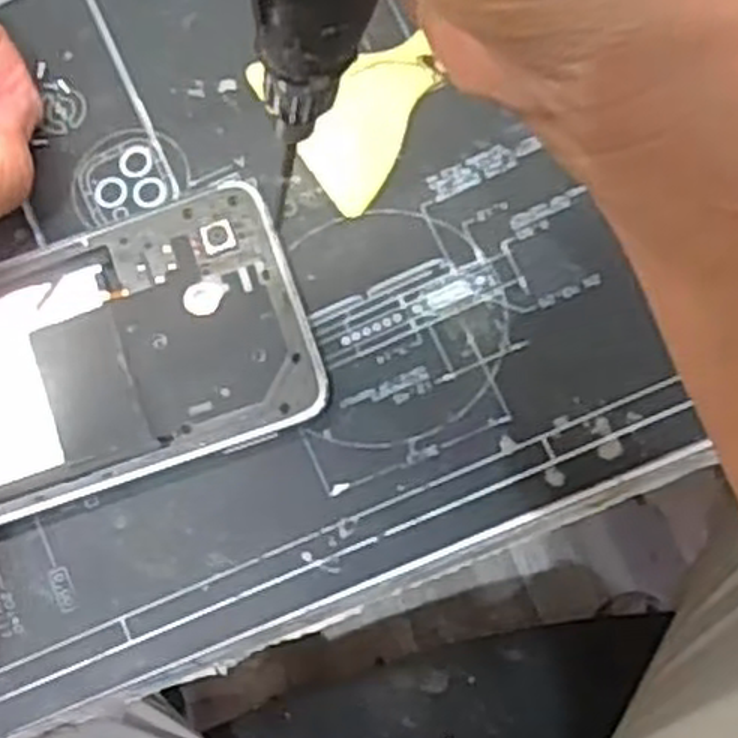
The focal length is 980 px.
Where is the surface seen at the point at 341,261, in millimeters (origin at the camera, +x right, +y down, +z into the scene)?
(-10, -30, 305)

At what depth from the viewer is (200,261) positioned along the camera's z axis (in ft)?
0.968

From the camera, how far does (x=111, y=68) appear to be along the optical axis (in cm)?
32.1

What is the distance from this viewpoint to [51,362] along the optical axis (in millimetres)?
283

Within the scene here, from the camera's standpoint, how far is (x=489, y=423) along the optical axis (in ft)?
0.964

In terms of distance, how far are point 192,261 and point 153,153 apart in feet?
0.137

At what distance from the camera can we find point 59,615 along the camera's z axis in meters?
0.270

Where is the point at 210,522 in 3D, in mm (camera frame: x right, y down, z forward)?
(-46, 44, 280)

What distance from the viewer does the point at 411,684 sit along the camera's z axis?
0.555m

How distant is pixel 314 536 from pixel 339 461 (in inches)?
0.91

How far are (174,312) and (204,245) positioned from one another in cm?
2.2

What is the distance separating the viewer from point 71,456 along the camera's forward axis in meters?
0.275

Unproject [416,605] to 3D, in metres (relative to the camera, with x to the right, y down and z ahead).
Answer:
(0.047, 0.251, 1.047)

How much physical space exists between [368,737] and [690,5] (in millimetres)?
469

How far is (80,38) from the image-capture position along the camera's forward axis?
32.4 centimetres

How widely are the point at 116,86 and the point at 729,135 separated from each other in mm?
217
